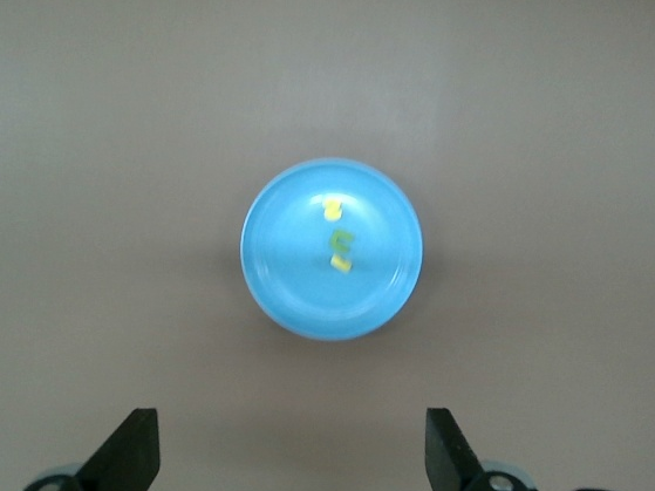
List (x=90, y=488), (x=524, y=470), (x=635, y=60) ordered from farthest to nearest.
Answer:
(x=524, y=470) → (x=635, y=60) → (x=90, y=488)

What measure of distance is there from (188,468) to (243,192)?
0.355 m

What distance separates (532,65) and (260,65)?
0.289m

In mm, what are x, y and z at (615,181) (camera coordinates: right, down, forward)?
(314, -70, 495)

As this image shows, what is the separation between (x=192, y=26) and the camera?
0.485 meters

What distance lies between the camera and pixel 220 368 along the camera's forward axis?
21.47 inches

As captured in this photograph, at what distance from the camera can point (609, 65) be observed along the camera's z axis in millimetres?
476

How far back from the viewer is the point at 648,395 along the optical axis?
0.531m

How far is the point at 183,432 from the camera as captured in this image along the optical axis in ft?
1.840

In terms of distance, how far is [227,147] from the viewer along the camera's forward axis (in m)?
0.504

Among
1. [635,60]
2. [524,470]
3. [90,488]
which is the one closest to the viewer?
[90,488]

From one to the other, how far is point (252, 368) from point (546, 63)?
1.549 feet

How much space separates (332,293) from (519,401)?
25.9cm

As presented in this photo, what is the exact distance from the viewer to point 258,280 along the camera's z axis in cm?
50.6

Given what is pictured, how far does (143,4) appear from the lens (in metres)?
0.484

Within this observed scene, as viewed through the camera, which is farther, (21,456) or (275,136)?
(21,456)

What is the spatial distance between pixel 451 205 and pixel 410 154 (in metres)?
0.073

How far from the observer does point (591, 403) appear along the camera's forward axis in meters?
0.535

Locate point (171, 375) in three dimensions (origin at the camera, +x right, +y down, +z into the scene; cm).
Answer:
(-19.0, 15.9, 55.0)

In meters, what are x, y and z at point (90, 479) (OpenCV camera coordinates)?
(-0.059, 0.059, 0.112)

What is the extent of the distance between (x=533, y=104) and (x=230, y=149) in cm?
33.2

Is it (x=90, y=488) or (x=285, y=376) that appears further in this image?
(x=285, y=376)

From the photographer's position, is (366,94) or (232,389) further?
(232,389)
